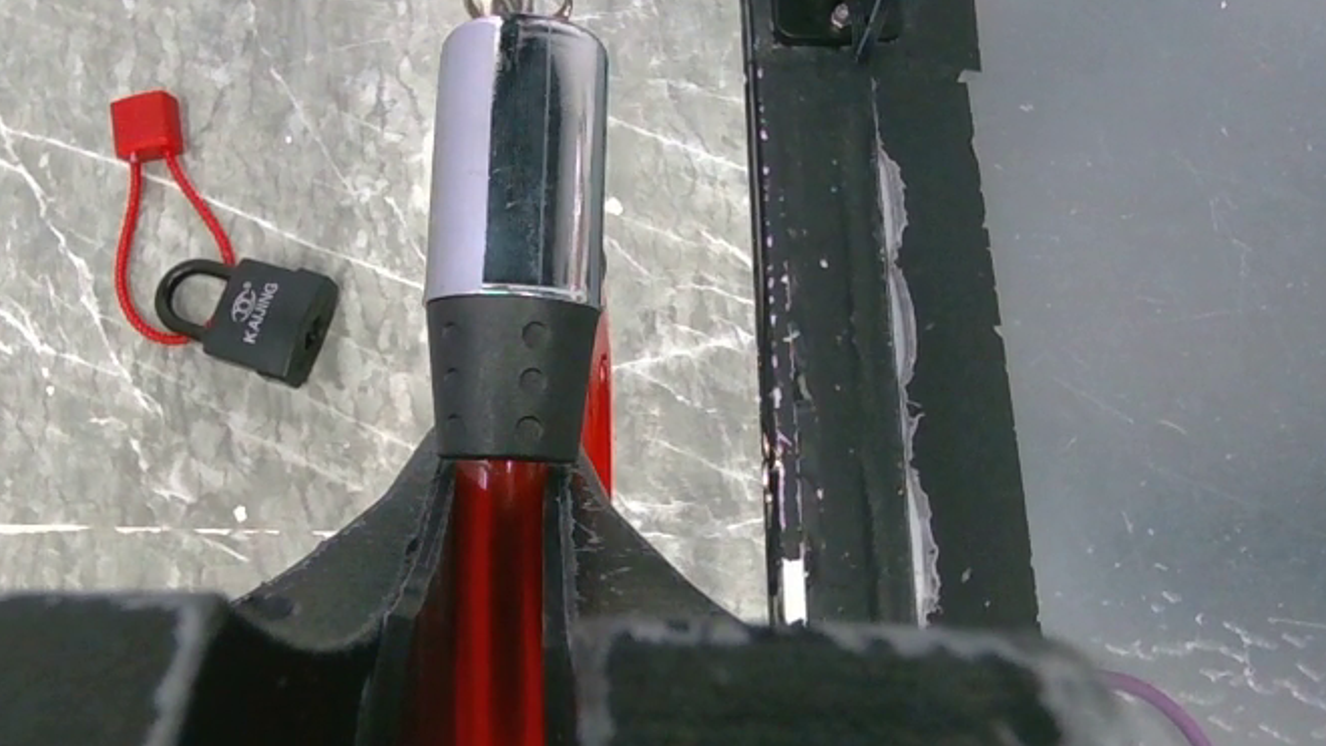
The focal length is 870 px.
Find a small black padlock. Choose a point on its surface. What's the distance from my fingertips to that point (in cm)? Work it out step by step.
Where the fingertips would meet: at (514, 451), depth ~ 14.9 cm
Small black padlock: at (272, 322), depth ~ 42.0 cm
Forward = object depth - fingertip depth = 42.0 - 14.9 = 27.1 cm
Right of the fingertips ~ -12.9 cm
Down from the fingertips ~ -3.0 cm
Total distance = sqrt(forward**2 + right**2 + down**2) = sqrt(27.1**2 + (-12.9)**2 + (-3.0)**2) = 30.2 cm
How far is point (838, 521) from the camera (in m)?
0.41
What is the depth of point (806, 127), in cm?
46.9
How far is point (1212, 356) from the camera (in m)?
0.43
